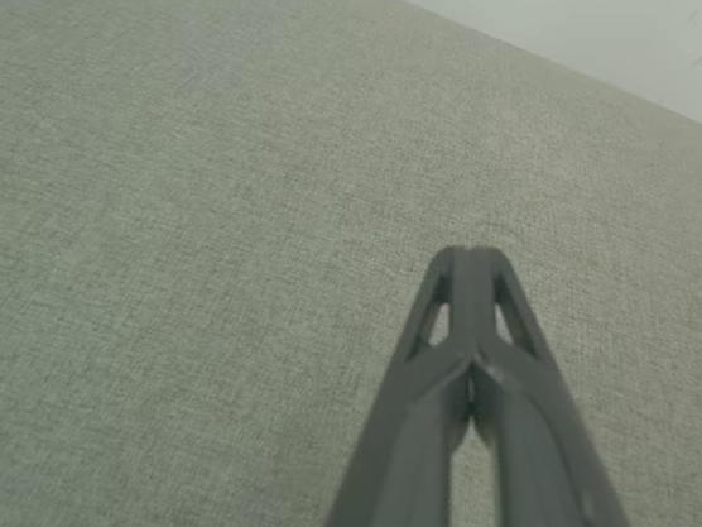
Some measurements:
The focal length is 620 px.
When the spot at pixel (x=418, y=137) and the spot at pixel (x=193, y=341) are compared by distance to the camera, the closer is the spot at pixel (x=193, y=341).
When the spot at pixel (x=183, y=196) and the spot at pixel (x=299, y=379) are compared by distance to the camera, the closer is the spot at pixel (x=299, y=379).
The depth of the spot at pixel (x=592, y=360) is 22 centimetres.
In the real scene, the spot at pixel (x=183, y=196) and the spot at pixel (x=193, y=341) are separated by 6 centimetres, point to point.
